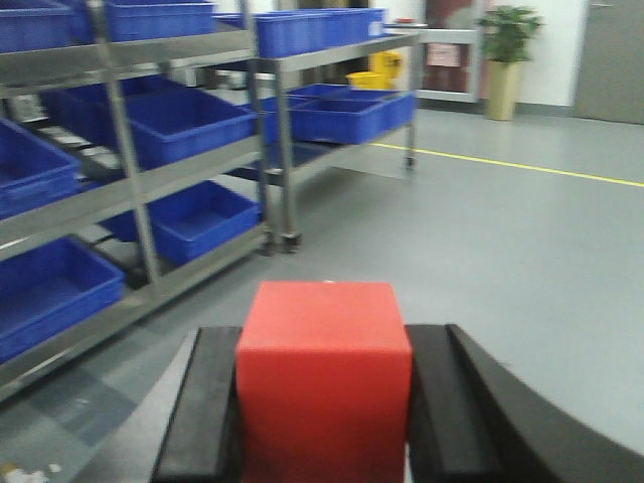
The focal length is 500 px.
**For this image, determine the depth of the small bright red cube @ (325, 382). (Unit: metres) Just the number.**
0.09

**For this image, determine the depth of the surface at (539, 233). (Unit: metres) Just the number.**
2.47

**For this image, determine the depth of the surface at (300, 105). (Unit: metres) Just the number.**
2.80

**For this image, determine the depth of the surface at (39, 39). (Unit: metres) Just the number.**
1.30

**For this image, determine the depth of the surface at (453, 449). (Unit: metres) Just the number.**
0.08

